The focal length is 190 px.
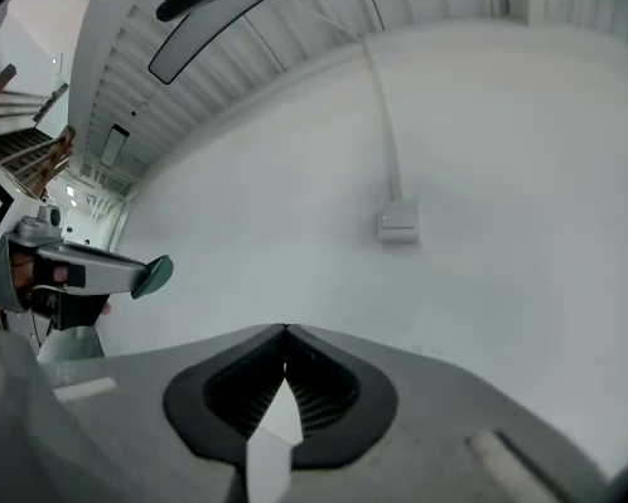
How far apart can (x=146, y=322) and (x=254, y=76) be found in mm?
1825

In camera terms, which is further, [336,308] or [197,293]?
[197,293]

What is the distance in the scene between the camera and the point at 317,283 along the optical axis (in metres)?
0.48

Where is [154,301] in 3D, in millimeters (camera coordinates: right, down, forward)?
(-876, 310, 847)

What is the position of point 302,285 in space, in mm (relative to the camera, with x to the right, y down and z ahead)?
(-30, 90, 502)

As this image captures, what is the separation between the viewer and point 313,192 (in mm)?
571

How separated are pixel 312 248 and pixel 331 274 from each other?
0.09 meters

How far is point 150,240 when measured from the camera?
112.2cm

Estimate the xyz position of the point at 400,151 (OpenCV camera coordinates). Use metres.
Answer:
(0.247, -0.267, 0.477)

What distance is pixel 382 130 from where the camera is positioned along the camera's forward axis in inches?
20.46

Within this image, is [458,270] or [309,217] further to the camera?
[309,217]

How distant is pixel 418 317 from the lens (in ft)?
1.21

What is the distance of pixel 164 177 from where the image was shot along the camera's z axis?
4.744 feet

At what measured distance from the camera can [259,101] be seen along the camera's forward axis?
974 millimetres

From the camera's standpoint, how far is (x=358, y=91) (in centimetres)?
61.1

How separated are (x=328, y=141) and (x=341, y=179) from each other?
0.18 metres

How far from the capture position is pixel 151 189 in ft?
5.11

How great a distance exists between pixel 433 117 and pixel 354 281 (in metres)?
0.52

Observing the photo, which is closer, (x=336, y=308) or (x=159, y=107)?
(x=336, y=308)

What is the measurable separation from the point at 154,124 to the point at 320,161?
2.24m

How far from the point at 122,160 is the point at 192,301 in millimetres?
3215

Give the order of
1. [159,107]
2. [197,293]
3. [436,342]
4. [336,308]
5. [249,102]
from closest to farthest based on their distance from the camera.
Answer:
[436,342] → [336,308] → [197,293] → [249,102] → [159,107]

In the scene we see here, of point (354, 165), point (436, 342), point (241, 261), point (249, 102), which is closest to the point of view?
point (436, 342)
